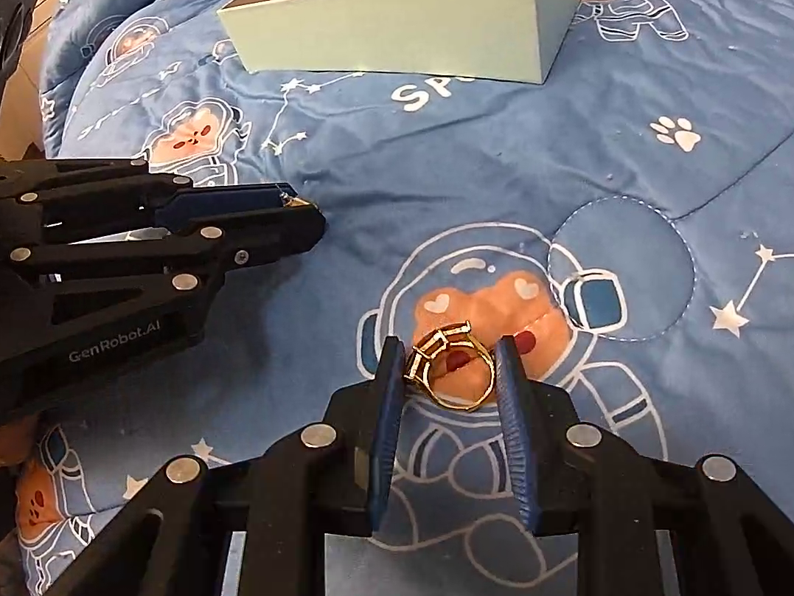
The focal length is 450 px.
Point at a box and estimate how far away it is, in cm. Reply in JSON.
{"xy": [503, 23], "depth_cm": 17.8}
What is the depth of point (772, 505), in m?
0.053
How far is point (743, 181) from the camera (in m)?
0.147
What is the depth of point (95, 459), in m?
0.108
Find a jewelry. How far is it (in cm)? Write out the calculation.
Pixel: (438, 343)
Edges: (421, 392), (486, 348)
Size in pixels = sqrt((486 - 421)^2 + (392 - 348)^2) = 78 px
Physical size ≈ 2.2 cm
Depth = focal length * physical size / size in pixels = 450 * 2.2 / 78 = 12.7 cm
